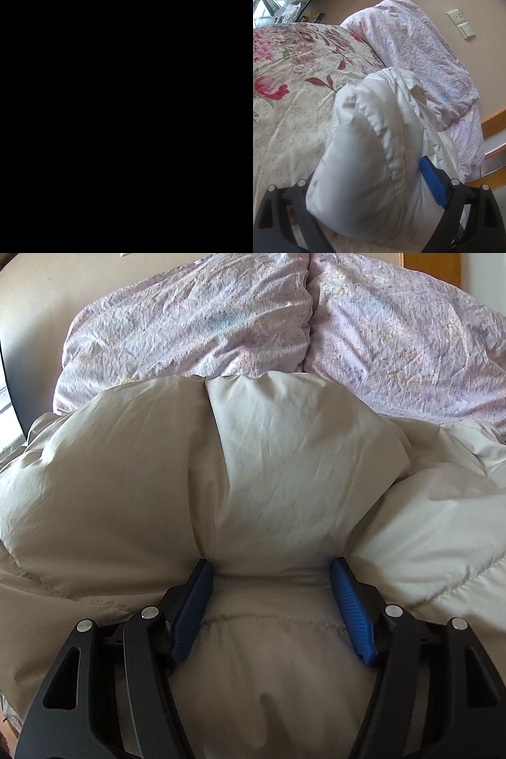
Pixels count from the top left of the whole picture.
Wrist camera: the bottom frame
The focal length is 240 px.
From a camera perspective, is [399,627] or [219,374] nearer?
[399,627]

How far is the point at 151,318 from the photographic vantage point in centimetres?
32.9

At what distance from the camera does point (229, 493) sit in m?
0.105

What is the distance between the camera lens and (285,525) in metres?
0.106

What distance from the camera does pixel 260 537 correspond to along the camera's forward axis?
107mm

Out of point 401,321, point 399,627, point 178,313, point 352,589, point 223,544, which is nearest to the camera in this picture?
point 399,627

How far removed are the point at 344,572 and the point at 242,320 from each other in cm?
38.6

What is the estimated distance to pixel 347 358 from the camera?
1.009 feet

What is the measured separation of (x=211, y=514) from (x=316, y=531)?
0.157ft

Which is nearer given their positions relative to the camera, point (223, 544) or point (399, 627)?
point (399, 627)

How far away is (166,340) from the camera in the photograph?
0.338 m

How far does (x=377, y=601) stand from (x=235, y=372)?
35.2 centimetres

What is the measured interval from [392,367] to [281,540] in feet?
1.188

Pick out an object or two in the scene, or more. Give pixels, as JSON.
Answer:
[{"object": "jacket", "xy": [296, 471]}]

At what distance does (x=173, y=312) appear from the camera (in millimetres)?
318

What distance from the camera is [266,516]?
105 millimetres

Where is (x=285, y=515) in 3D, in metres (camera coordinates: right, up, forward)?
(0.014, -0.004, 0.105)

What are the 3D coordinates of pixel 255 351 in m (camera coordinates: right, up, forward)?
(0.001, 0.234, 0.311)
